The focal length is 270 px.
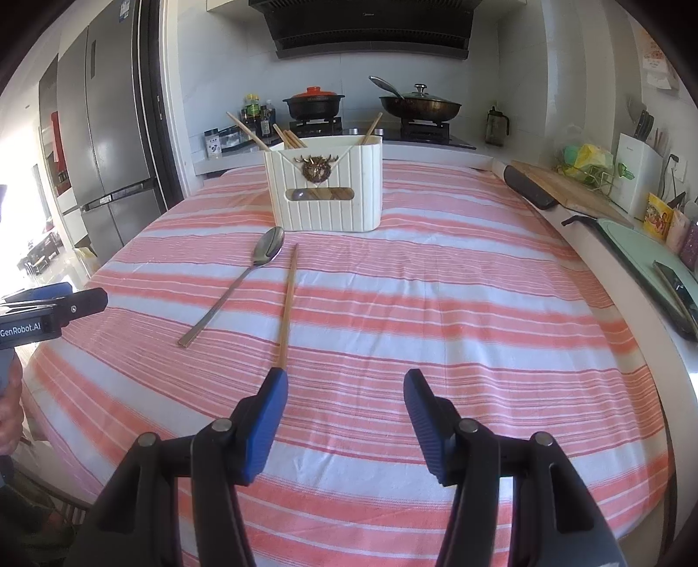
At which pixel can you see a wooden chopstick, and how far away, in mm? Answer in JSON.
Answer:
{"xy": [288, 301], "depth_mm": 263}

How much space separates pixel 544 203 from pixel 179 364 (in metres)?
0.613

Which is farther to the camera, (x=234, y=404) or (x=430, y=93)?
(x=430, y=93)

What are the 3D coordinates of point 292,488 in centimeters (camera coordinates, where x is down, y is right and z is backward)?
(11.4, -3.2, -13.2)

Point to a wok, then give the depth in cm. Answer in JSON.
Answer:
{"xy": [419, 105], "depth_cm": 71.6}

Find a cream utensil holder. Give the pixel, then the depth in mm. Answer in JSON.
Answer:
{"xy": [325, 188], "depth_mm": 333}

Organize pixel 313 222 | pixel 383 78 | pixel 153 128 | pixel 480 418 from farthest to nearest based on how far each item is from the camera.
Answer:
pixel 383 78, pixel 153 128, pixel 313 222, pixel 480 418

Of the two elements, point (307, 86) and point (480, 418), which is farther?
point (307, 86)

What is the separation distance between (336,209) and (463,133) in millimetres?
1153

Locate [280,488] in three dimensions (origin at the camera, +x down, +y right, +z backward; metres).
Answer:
(0.114, -0.039, -0.132)

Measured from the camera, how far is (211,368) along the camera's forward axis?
20.4cm

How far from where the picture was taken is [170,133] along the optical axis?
641mm

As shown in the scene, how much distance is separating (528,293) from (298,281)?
0.266 meters

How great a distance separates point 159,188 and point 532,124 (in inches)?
56.86

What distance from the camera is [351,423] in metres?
0.168

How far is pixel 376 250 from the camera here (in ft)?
1.088

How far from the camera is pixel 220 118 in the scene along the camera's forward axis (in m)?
0.860

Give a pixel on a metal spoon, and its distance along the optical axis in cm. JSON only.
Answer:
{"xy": [268, 246], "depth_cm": 32.5}

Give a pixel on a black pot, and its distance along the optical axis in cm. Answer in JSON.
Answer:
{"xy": [312, 103], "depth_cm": 80.7}

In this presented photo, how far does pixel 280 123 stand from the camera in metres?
1.143

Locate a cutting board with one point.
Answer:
(563, 188)

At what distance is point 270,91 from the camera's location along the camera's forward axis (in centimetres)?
102.4

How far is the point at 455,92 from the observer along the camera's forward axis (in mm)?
909
